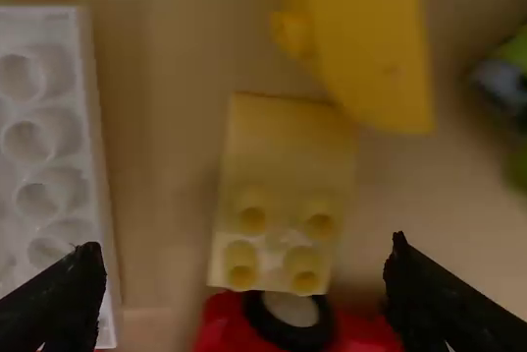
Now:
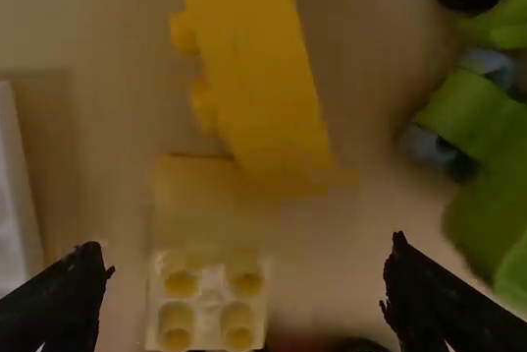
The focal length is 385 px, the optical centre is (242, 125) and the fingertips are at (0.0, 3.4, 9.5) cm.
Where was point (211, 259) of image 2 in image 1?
[282, 198]
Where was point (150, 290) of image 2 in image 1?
[217, 227]
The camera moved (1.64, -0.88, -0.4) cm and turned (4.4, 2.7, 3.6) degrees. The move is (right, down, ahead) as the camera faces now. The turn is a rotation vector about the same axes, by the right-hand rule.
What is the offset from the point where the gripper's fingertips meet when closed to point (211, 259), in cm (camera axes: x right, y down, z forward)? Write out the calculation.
Match in image 1: (282, 198)
Lens distortion: small
With the camera's turn undone = (282, 198) rotated by (-4.4, -2.7, -3.6) degrees = (270, 227)
Parallax in x = 270 − 211 = 59 px
Pixels from centre = 270 − 242 = 28 px
Depth = (focal length × move right − pixels from centre × move ahead) ÷ parallax = (385 × 1.64 − 28 × (-0.4)) ÷ 59 = (631.4 − (-11.2)) ÷ 59 = 642.6 ÷ 59 = 10.9 cm
Right of the camera = (x − centre x) × depth ÷ focal length = (211 − 242) × 10.9 ÷ 385 = -0.9 cm
Down from the camera = (y − centre y) × depth ÷ focal length = (259 − 125) × 10.9 ÷ 385 = 3.8 cm
Offset = (right, down, depth) − fingertips = (-0.9, 3.8, 10.9) − (0.0, 3.4, 9.5) = (-0.9, 0.4, 1.4) cm
Would the fingertips close on that exact spot? maybe
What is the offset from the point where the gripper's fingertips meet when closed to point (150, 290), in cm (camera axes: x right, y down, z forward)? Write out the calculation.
Match in image 1: (217, 227)
Lens distortion: small
With the camera's turn undone = (217, 227) rotated by (-4.4, -2.7, -3.6) degrees = (205, 262)
Parallax in x = 205 − 150 = 55 px
Pixels from centre = 205 − 242 = -37 px
Depth = (focal length × move right − pixels from centre × move ahead) ÷ parallax = (385 × 1.64 − (-37) × (-0.4)) ÷ 55 = (631.4 − 14.8) ÷ 55 = 616.6 ÷ 55 = 11.2 cm
Right of the camera = (x − centre x) × depth ÷ focal length = (150 − 242) × 11.2 ÷ 385 = -2.7 cm
Down from the camera = (y − centre y) × depth ÷ focal length = (290 − 125) × 11.2 ÷ 385 = 4.8 cm
Offset = (right, down, depth) − fingertips = (-2.7, 4.8, 11.2) − (0.0, 3.4, 9.5) = (-2.7, 1.4, 1.7) cm
Would the fingertips close on that exact spot? no
